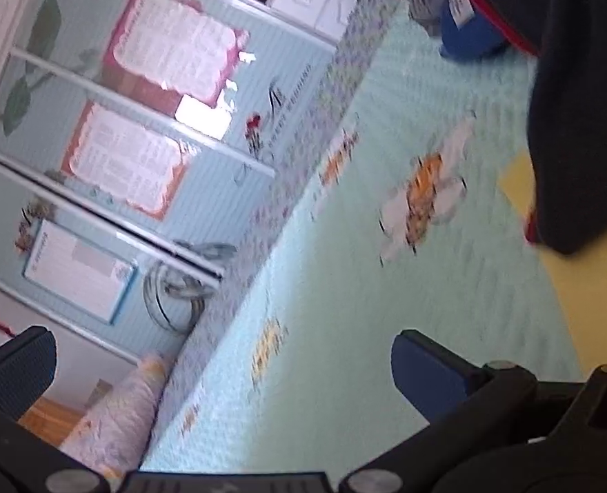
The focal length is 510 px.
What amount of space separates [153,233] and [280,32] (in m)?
1.264

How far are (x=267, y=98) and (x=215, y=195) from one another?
22.70 inches

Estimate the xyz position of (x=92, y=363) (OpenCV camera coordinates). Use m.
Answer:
(-1.197, 0.692, 2.744)

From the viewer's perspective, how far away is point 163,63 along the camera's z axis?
2.396 meters

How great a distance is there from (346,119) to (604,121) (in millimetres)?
723

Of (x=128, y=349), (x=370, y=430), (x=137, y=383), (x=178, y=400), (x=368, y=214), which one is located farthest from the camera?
(x=128, y=349)

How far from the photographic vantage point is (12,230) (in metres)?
2.651

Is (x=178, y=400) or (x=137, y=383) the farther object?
(x=137, y=383)

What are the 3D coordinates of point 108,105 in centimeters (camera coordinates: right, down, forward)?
(-99.8, -72.8, 246.0)

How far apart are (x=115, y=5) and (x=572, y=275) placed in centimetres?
262.6

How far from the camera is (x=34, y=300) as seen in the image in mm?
2803

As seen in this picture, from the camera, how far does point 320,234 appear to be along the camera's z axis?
2.378 feet

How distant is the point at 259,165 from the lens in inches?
102.34

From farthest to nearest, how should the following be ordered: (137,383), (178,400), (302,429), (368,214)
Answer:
(137,383) → (178,400) → (368,214) → (302,429)

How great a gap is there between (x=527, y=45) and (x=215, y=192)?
248.0cm

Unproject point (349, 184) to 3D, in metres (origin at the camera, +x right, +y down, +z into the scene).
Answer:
(0.063, -0.083, 0.691)

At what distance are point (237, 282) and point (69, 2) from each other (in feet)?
6.222

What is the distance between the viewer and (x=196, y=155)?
2574mm

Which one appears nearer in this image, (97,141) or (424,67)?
(424,67)

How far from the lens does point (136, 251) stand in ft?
8.917

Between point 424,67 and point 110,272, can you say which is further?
point 110,272

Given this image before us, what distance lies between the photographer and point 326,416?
16.08 inches

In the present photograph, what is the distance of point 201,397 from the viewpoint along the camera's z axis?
996 millimetres
